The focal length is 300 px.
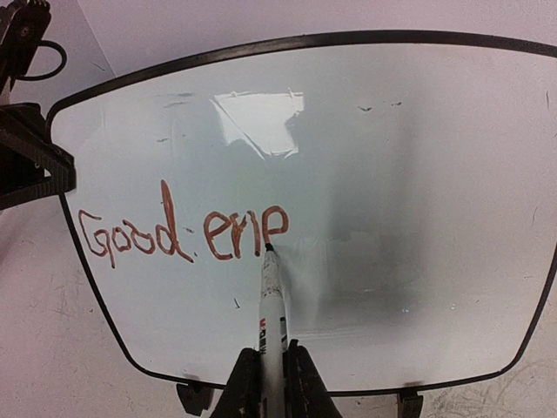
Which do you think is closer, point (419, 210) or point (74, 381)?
point (419, 210)

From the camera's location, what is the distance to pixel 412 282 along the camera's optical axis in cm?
13.7

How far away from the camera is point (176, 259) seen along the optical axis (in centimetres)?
15.6

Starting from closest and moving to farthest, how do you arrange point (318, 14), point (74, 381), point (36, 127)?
point (36, 127) → point (74, 381) → point (318, 14)

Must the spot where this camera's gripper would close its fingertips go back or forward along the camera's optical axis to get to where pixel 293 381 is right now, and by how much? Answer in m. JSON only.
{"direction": "back", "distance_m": 0.021}

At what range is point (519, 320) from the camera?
133 mm

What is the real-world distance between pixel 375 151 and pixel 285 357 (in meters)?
0.09

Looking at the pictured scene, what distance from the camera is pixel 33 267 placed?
34.5 cm

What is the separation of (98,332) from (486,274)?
340 millimetres

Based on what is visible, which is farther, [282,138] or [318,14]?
[318,14]

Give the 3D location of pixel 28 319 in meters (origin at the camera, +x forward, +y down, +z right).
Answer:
(0.290, 0.144, -0.323)

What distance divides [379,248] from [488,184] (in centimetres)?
6.1

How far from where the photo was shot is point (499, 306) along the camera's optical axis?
13.2 cm

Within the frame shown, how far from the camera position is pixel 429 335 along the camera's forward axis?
14.6 cm

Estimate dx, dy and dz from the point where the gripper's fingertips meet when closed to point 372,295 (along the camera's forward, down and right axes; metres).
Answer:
(0.049, -0.008, 0.049)

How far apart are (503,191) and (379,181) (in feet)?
0.21

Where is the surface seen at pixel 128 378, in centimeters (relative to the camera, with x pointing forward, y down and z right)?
(23.0, 15.7, -13.5)

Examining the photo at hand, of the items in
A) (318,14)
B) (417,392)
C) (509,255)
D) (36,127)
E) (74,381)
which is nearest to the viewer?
(509,255)

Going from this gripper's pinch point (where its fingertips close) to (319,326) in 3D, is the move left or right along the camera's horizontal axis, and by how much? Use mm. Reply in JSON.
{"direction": "right", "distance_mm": 24}

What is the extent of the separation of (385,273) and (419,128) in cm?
7.0

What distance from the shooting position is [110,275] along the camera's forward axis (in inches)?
6.76

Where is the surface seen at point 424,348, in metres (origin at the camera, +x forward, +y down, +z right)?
(0.150, 0.082, 0.091)

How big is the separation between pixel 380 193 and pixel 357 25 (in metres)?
0.49

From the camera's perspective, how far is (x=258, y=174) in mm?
131

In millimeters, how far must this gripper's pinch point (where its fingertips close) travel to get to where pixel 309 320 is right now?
64

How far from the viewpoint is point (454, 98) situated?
0.10m

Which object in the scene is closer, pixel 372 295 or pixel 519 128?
pixel 519 128
